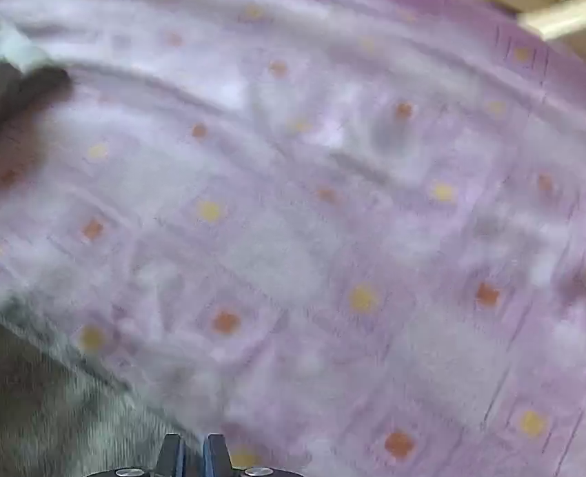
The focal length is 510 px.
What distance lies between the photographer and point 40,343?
0.653 ft

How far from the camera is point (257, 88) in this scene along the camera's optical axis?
29.8 cm

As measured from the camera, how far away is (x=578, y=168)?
25.2 cm

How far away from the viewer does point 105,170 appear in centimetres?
26.4

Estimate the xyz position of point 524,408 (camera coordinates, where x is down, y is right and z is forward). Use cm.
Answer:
(6.0, 9.3, 17.8)

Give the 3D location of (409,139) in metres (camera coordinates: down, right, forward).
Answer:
(-0.053, 0.062, 0.265)

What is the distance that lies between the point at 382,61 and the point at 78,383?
0.249 metres

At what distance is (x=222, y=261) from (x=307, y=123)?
0.097 meters

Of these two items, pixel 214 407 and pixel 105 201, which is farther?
pixel 105 201

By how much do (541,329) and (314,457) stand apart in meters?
0.109

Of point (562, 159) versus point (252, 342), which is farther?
point (562, 159)

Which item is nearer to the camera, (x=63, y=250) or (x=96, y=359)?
(x=96, y=359)

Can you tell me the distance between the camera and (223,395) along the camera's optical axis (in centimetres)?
18.9

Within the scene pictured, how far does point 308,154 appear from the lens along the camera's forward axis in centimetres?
26.0

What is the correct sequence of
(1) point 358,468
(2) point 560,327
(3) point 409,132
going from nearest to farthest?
1. (1) point 358,468
2. (2) point 560,327
3. (3) point 409,132

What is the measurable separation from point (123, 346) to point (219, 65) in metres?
0.196

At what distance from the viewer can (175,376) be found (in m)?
0.195

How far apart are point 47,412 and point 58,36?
0.312 metres

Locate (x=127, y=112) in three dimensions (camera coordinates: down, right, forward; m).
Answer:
(-0.079, -0.096, 0.293)

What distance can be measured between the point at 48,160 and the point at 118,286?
109 mm

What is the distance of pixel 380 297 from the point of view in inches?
8.29

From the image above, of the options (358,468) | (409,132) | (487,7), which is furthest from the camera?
(487,7)

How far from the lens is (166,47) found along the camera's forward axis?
33.5 cm
